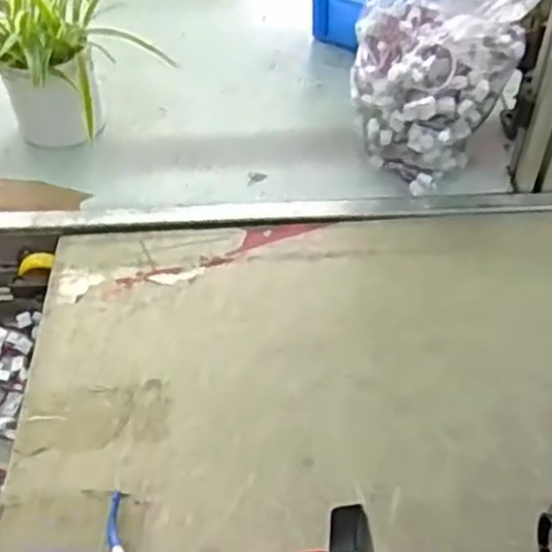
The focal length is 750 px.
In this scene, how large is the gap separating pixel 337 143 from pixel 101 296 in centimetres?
29.7

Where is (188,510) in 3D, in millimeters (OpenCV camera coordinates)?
(-63, 168, 535)

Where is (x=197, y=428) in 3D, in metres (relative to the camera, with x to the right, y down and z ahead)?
(-0.061, 0.119, 0.584)

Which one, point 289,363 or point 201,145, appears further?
point 201,145

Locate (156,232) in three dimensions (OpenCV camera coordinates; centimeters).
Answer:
(-11.4, -4.2, 72.6)

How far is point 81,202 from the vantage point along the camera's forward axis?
29.58 inches

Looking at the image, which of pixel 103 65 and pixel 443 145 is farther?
pixel 103 65

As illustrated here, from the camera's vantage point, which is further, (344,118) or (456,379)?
(344,118)

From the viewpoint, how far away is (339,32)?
0.890 m

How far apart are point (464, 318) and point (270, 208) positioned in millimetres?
217

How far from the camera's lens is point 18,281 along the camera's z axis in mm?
717

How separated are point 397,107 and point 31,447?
42.9 cm

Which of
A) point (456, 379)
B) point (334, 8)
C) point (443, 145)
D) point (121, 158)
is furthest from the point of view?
point (334, 8)

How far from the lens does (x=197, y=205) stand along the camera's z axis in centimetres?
74.2

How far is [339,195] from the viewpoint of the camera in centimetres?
74.5

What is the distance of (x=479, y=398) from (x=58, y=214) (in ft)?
1.390

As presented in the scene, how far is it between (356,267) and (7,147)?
0.398 meters

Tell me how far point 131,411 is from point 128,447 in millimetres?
31

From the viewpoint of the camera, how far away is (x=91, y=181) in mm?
777

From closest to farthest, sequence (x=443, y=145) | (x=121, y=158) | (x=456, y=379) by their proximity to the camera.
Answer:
(x=456, y=379) < (x=443, y=145) < (x=121, y=158)

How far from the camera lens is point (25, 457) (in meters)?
0.571

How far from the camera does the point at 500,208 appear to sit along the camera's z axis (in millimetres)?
722

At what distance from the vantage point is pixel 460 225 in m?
0.701
